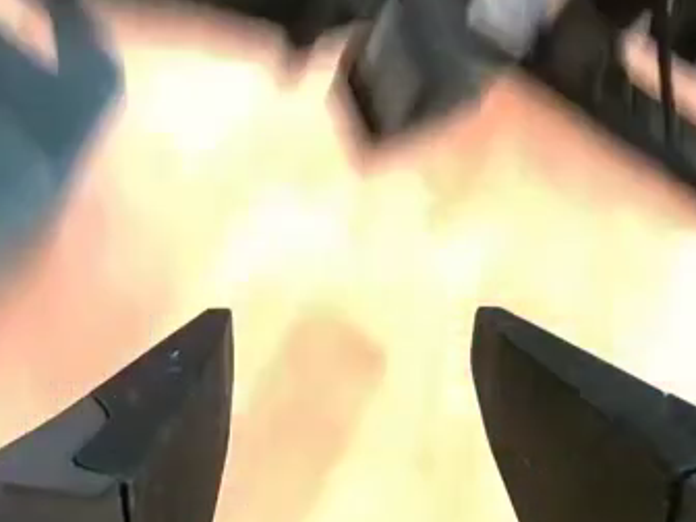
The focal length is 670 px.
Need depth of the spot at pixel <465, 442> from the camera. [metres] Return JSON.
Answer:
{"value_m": 0.317}
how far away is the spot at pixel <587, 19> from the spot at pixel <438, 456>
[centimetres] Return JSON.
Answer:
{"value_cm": 34.2}
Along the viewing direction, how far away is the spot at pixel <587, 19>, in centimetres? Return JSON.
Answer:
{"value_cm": 48.7}
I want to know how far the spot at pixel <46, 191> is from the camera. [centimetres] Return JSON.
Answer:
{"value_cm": 28.8}
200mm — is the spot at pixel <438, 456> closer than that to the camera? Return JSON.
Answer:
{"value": false}
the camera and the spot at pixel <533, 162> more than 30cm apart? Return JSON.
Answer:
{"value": true}
